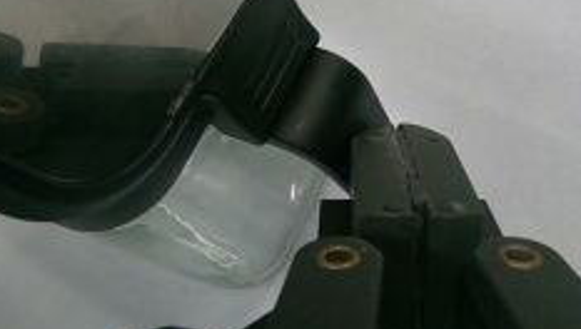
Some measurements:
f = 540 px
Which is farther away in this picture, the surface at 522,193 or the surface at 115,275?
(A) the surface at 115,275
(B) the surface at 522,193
(A) the surface at 115,275
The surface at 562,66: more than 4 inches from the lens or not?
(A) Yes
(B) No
(A) Yes
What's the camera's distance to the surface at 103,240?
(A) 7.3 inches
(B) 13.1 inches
(A) 7.3 inches
